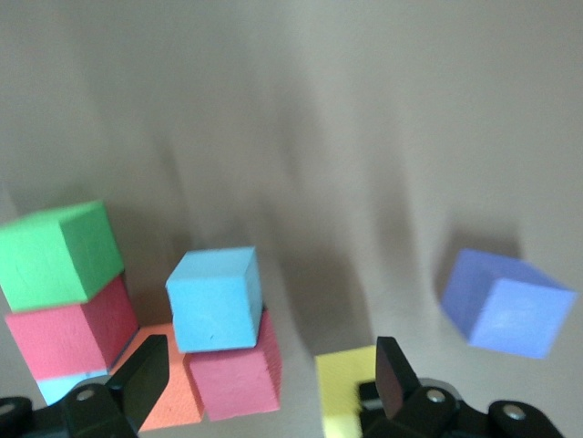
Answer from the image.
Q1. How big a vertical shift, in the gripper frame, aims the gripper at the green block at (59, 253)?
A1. Up 3.3 cm

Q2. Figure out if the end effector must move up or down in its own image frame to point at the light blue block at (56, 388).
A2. Down

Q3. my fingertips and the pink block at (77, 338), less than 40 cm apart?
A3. Yes

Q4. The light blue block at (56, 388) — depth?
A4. About 28.0 cm

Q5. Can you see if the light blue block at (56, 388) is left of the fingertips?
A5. Yes

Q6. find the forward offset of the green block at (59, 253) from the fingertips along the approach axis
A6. About 8.5 cm

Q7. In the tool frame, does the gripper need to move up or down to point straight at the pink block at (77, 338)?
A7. Down

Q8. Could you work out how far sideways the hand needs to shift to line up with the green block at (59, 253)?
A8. Left 15.5 cm

